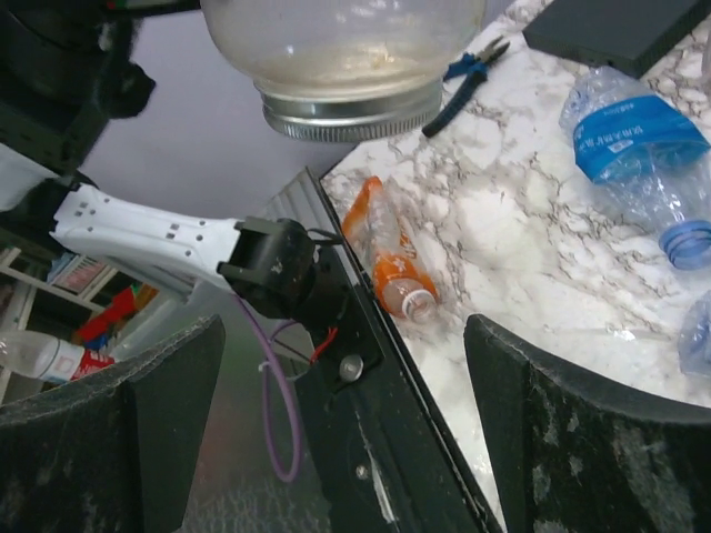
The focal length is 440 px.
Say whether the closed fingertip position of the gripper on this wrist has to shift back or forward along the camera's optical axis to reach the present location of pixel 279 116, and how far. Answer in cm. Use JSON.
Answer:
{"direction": "back", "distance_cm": 3.2}

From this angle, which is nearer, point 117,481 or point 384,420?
point 117,481

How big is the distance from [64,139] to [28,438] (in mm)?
232

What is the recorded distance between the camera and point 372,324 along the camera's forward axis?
0.466 meters

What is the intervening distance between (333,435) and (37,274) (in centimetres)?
236.1

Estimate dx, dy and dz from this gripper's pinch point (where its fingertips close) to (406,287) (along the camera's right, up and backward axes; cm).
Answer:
(4.9, 0.4, -24.8)

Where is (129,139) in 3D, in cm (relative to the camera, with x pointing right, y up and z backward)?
(-31.5, 17.9, -59.2)

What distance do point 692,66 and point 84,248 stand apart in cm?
59.8

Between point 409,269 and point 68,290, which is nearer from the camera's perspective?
point 409,269

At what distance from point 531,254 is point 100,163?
22.47 inches

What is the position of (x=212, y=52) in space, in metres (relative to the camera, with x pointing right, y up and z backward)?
(-0.190, 0.282, -0.560)

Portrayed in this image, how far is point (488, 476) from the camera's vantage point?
0.327 metres

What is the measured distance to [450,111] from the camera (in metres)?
0.543

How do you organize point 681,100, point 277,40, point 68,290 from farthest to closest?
point 68,290 > point 681,100 > point 277,40

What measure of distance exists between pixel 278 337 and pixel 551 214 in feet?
1.146

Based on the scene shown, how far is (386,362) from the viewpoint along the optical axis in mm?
437

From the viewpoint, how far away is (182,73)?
1.847 feet

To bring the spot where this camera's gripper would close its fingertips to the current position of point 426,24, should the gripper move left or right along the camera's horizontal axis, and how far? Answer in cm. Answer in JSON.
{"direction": "right", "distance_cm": 2.1}

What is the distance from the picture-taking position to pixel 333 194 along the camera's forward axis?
2.071 feet

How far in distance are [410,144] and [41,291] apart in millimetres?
2294

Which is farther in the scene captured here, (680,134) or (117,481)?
(680,134)

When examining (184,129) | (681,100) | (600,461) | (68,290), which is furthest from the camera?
(68,290)

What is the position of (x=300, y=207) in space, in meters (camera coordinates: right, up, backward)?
(-0.090, 0.096, -0.669)

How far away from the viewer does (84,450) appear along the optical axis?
7.5 centimetres

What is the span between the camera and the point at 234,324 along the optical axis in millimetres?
626

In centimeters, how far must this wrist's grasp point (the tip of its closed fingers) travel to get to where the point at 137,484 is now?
7.5

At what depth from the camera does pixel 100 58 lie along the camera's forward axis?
0.201m
